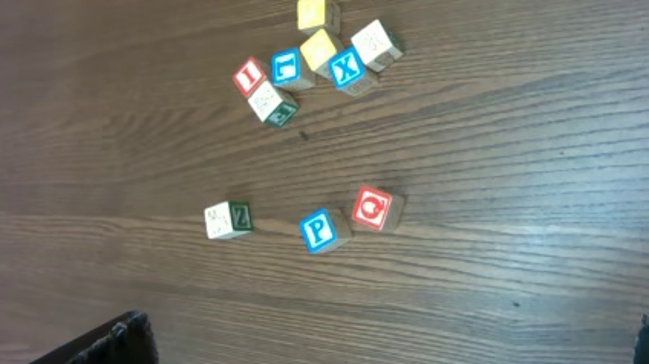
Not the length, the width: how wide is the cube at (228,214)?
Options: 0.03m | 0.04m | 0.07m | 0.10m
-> 0.04m
